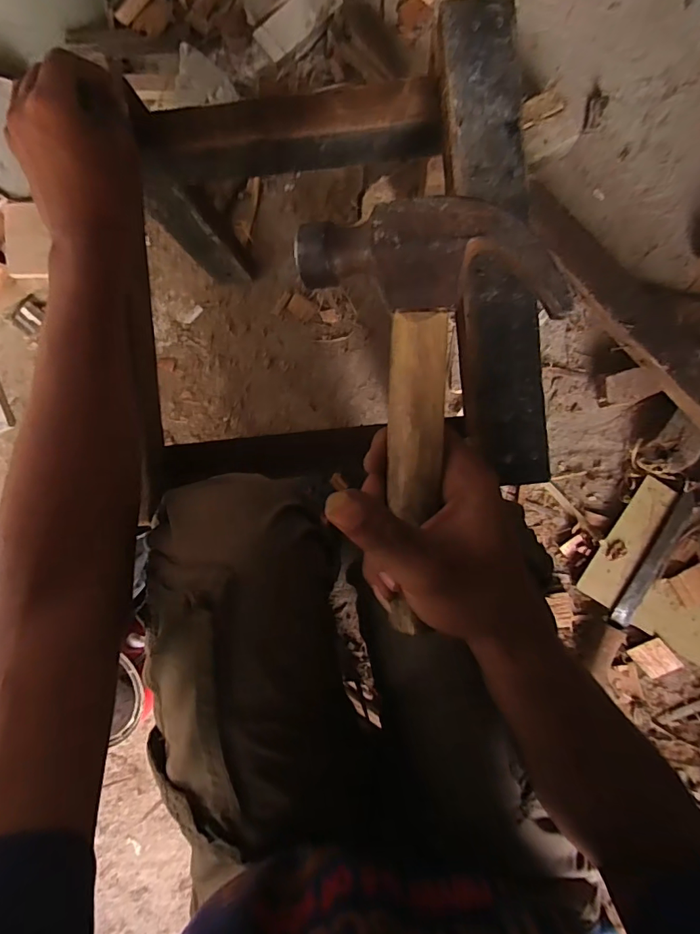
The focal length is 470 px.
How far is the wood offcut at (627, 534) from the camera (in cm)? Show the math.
Edge pixels: (662, 483), (592, 599)
Physical size parallel to the image plane ≈ 20.6 cm
Size in the image = √((662 − 592)² + (599 − 483)²) = 135 px
Distance = focal length × physical size / size in the image = 470 × 20.6 / 135 = 71.7 cm
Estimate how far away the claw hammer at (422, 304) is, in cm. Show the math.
Edge pixels: (306, 223), (422, 524)
Physical size parallel to the image plane ≈ 15.6 cm
Size in the image = √((422 − 306)² + (524 − 223)²) = 323 px
Distance = focal length × physical size / size in the image = 470 × 15.6 / 323 = 22.7 cm
